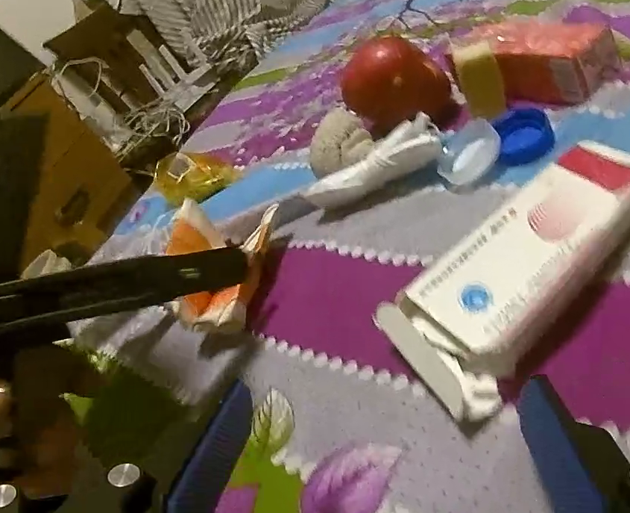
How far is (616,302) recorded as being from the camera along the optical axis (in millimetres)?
137

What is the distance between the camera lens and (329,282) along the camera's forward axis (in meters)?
0.24

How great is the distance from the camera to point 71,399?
0.986 ft

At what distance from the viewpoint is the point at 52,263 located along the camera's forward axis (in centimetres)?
54.5

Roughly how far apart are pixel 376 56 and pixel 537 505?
280 mm

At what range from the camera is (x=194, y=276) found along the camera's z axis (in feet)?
0.64

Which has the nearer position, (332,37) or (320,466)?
(320,466)

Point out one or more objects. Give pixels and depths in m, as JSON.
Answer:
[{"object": "white-and-red box", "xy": [528, 261], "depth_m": 0.151}]

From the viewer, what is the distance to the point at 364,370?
7.09 inches

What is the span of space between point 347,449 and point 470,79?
9.04 inches

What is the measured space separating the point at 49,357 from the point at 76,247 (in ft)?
1.55

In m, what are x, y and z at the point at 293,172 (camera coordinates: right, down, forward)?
(-0.018, -0.065, 0.358)

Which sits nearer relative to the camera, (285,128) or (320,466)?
(320,466)

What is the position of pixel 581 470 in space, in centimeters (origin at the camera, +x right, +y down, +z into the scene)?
(4.9, 4.1, 6.9)

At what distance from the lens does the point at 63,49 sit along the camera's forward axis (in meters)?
1.26

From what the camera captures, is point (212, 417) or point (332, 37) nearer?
point (212, 417)

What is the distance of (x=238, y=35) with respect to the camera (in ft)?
4.38

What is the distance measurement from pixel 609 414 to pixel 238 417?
0.11 m
